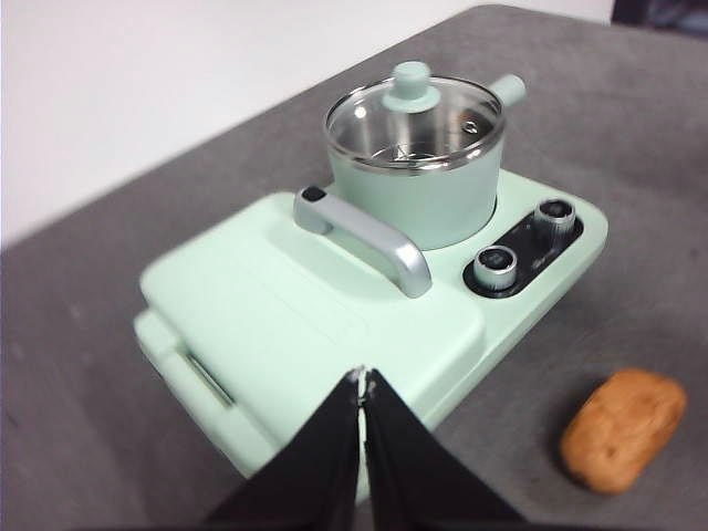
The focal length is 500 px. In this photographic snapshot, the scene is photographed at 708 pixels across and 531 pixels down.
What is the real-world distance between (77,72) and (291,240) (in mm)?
393

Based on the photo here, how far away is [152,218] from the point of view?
2.073 feet

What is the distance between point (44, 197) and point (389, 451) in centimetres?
70.5

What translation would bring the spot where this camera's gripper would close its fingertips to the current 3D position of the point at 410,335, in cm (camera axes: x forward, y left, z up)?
(21.8, -3.2, -1.8)

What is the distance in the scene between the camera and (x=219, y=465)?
1.258 feet

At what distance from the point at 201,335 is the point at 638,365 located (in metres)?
0.338

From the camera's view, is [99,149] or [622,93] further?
[622,93]

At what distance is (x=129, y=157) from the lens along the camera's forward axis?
70.0 cm

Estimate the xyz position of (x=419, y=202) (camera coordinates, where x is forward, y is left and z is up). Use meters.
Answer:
(0.407, -0.047, 0.051)

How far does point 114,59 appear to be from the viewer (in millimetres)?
629

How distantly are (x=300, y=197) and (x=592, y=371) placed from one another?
0.273m

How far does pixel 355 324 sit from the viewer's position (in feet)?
1.162

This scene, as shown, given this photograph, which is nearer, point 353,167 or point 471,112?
point 353,167

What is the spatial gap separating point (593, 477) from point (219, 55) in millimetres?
689

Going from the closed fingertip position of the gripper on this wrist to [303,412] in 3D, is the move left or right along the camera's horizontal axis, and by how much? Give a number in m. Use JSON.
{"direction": "left", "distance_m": 0.037}

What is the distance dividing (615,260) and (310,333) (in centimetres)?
31.3

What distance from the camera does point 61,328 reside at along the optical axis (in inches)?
20.19

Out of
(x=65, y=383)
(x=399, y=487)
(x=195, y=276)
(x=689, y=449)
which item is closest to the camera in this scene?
(x=399, y=487)

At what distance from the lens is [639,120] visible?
2.149ft

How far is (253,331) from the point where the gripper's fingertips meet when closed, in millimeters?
253

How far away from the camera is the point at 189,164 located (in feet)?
2.356

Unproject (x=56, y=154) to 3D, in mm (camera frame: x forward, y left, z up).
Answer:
(633, 383, 140)

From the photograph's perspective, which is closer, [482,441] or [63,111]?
[482,441]

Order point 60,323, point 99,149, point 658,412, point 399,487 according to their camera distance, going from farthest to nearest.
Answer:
point 99,149 > point 60,323 > point 658,412 > point 399,487

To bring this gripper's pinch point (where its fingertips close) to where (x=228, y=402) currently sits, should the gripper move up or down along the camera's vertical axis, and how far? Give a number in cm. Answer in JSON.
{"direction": "down", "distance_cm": 6.1}

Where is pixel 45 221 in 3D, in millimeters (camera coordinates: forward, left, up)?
(657, 411, 58)

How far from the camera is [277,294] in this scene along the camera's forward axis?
38.6 cm
